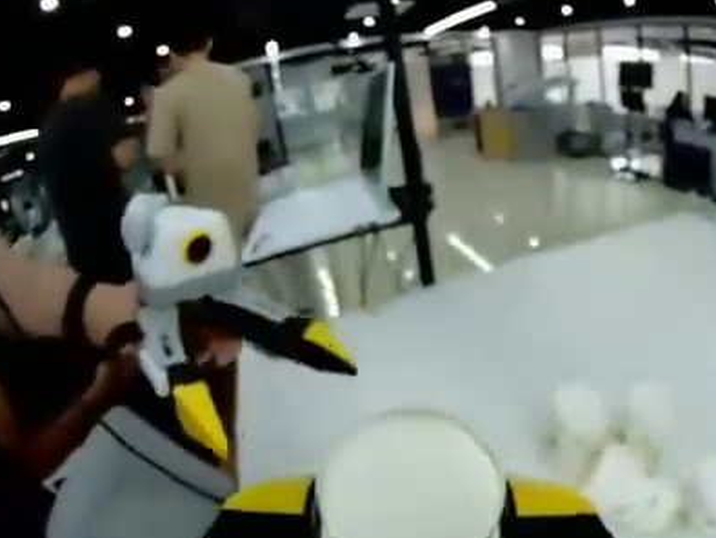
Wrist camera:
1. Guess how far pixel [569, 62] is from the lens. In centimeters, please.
around 435.7 centimeters
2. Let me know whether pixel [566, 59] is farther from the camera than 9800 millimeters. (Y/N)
N
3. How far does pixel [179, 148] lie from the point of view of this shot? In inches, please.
around 48.1 inches
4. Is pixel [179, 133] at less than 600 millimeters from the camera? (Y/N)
N
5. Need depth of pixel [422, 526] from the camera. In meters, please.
around 0.080 meters
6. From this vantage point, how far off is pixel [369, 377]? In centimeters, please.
around 50.7 centimeters
